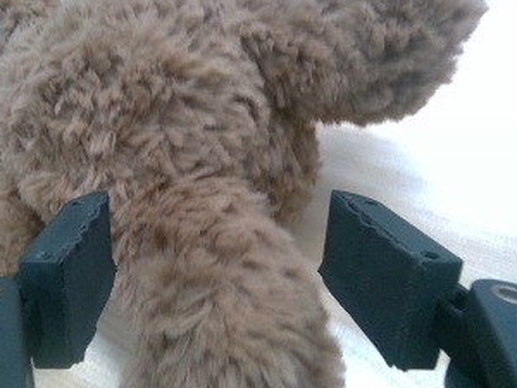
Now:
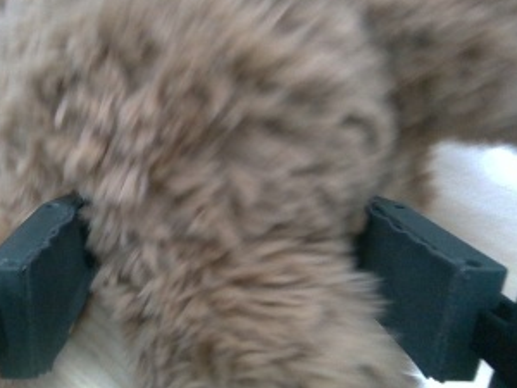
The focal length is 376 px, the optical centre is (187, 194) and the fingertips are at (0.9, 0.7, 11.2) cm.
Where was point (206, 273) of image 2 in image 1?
[156, 193]
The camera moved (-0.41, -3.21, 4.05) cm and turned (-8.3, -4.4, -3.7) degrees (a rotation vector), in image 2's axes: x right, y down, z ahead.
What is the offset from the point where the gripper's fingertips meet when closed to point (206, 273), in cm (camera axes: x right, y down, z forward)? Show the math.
Same point in image 1: (156, 193)
Lens distortion: small
Corrected for the turn = (156, 193) rotated by (8.3, 4.4, 3.7) degrees = (187, 137)
Shift in y = 137 − 273 = -136 px
Pixels from centre = 137 − 194 = -57 px
Depth = (focal length × move down − pixels from centre × move ahead) ÷ shift = (376 × (-3.21) − (-57) × 4.05) ÷ (-136) = (-1206.96 − (-230.85)) ÷ (-136) = -976.11 ÷ (-136) = 7.2 cm
Right of the camera = (x − centre x) × depth ÷ focal length = (206 − 187) × 7.2 ÷ 376 = 0.4 cm
Down from the camera = (y − centre y) × depth ÷ focal length = (273 − 194) × 7.2 ÷ 376 = 1.5 cm
From the fingertips = (right, down, depth) − fingertips = (0.4, 1.5, 7.2) − (0.9, 0.7, 11.2) = (-0.5, 0.8, -4.0) cm
If I closed now, would that point be between the fingertips? maybe
